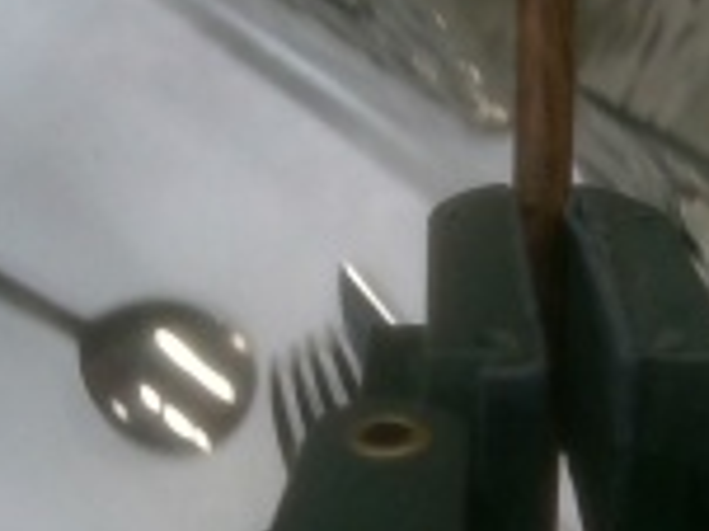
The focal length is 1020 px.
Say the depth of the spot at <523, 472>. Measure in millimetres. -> 77
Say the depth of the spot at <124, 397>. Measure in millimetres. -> 279
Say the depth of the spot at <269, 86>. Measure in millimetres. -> 304
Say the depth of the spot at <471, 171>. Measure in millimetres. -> 269
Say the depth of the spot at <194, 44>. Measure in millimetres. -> 321
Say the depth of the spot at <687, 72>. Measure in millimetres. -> 251
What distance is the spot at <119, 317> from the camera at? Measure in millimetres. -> 287
